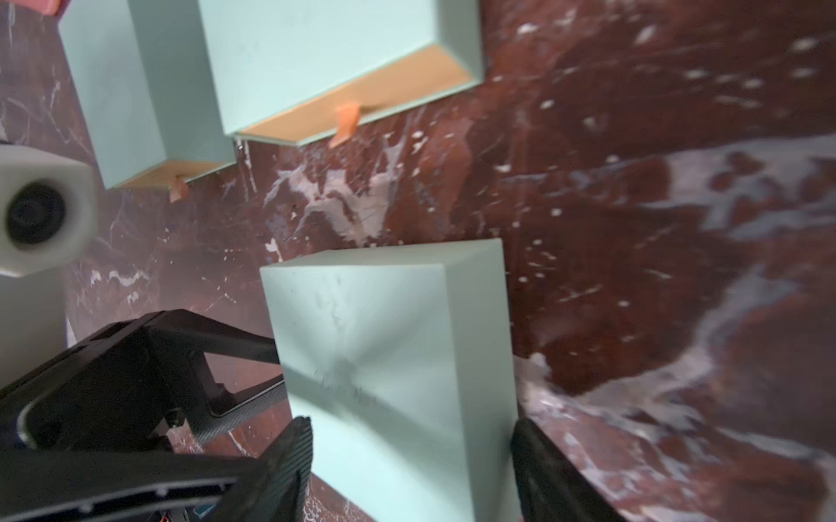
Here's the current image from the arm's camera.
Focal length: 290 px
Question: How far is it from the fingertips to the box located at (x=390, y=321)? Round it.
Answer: roughly 0.04 m

